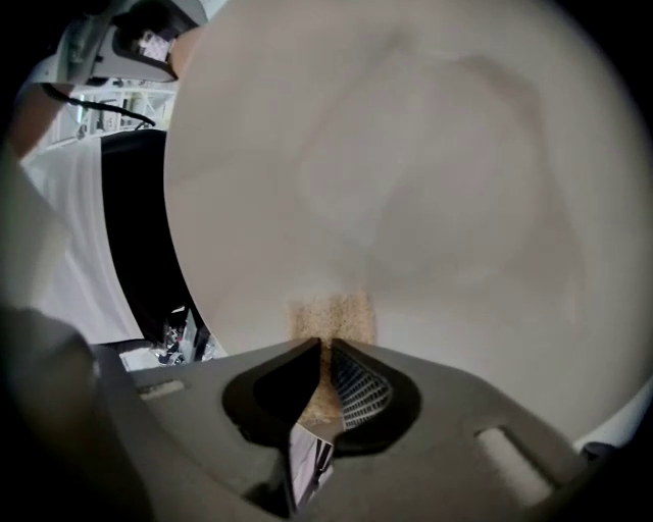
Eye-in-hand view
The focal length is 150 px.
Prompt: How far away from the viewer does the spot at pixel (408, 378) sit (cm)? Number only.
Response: 5.0

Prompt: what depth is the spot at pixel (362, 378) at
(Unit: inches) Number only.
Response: 2.6

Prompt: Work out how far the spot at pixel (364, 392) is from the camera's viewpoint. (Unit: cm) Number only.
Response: 6.4

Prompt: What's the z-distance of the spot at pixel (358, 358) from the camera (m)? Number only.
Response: 0.074

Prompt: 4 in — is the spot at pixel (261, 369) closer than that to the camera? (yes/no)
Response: Yes

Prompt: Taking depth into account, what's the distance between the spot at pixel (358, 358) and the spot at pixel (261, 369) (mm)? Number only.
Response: 49

